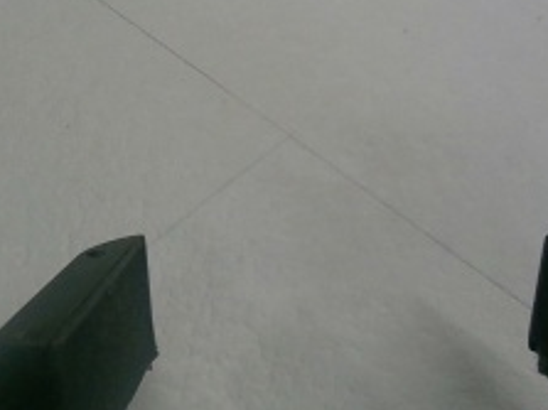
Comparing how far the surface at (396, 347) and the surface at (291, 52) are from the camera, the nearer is the surface at (396, 347).
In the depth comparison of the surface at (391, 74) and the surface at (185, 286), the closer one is the surface at (185, 286).
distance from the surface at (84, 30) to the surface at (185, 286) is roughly four inches
